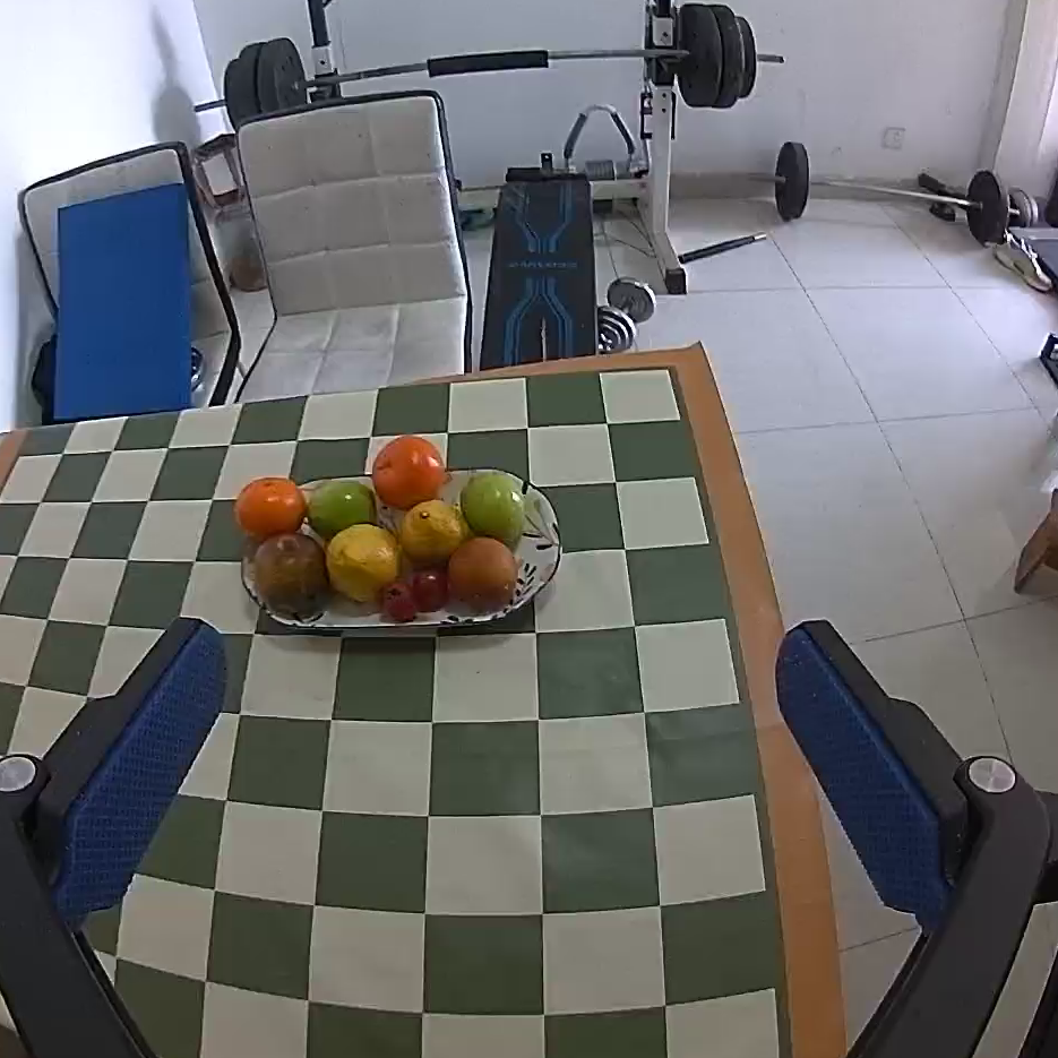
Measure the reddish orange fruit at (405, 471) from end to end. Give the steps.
Actual span ≈ 6.3 cm
Edges: (374, 484), (442, 457)
Span in the image = √((442 - 374)² + (484 - 457)²) = 73 px
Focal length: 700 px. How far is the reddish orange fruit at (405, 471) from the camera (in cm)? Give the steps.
Distance = focal length × actual span / span in the image = 700 × 6.3 / 73 = 60.4 cm
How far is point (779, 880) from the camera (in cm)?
38.1
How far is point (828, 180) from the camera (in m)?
2.394
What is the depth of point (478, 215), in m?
2.371
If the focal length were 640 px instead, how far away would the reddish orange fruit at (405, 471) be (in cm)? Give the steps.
Distance = focal length × actual span / span in the image = 640 × 6.3 / 73 = 55.2 cm
